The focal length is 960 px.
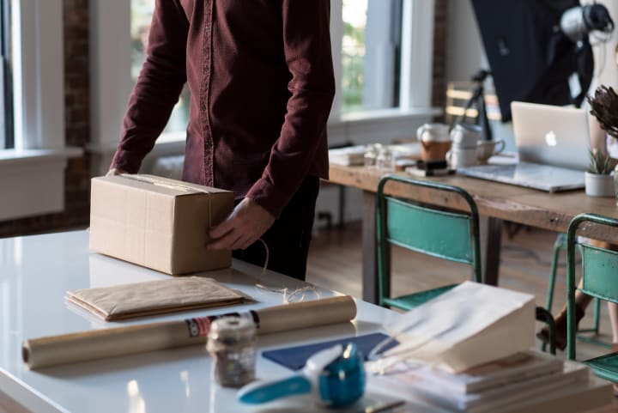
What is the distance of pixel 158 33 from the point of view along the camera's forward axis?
2.30 m

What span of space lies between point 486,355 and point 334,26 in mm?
4427

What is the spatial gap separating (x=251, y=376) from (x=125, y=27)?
12.0 feet

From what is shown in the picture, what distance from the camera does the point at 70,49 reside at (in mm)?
4621

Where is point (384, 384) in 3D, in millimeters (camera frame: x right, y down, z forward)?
(103, 241, 1310)

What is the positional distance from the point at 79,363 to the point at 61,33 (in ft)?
11.0

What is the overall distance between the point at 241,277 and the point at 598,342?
2258 millimetres

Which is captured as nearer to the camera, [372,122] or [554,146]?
[554,146]

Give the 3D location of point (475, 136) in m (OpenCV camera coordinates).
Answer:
(0.58, -0.25, 3.39)

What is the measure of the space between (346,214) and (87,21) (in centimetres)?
212

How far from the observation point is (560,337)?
352 cm

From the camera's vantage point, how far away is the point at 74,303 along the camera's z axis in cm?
167

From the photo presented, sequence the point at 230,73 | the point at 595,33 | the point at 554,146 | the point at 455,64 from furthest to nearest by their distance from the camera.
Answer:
the point at 455,64, the point at 595,33, the point at 554,146, the point at 230,73

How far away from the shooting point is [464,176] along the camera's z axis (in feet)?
10.7

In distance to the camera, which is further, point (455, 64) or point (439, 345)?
point (455, 64)

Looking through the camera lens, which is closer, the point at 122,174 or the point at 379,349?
the point at 379,349

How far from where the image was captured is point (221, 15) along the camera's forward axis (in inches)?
81.4

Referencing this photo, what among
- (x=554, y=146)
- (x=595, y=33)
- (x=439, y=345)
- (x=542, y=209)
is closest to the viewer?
(x=439, y=345)

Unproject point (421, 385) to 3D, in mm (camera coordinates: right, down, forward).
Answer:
(150, 237, 1277)

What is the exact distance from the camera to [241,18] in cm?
204

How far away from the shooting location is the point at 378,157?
11.3ft

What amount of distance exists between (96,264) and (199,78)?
479 millimetres

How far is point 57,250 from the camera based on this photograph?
6.78ft
